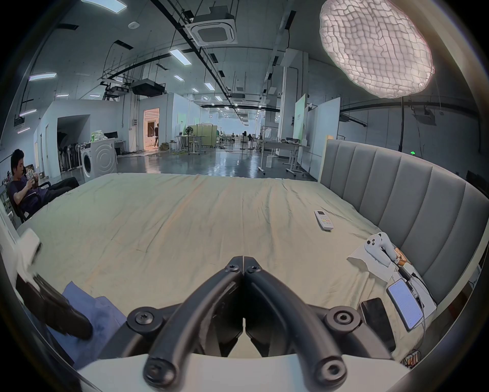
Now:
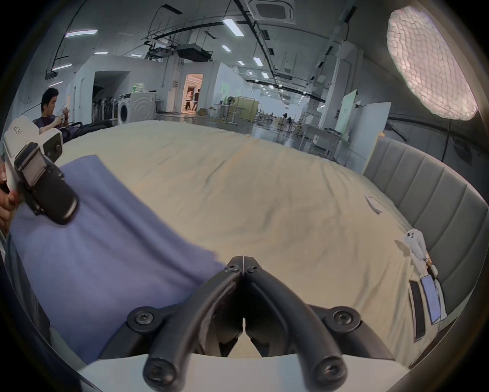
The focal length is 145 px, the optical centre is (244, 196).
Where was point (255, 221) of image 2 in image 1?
[180, 286]
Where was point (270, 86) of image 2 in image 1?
[226, 108]
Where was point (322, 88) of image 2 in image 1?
[276, 98]
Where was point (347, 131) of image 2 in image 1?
[304, 135]
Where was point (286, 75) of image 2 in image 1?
[239, 94]
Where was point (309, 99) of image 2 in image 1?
[265, 112]
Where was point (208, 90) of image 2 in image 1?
[167, 123]
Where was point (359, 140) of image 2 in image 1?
[318, 141]
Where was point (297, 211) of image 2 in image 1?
[221, 265]
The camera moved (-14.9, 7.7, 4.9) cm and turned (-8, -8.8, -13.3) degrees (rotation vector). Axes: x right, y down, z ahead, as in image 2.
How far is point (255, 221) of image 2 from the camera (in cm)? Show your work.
Same point in image 1: (180, 286)
Lens distortion: too large to triangulate
Estimated depth ≈ 24.3 cm
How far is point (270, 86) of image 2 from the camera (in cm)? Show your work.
Same point in image 1: (226, 108)
Lens distortion: too large to triangulate
Estimated depth ≈ 574.5 cm
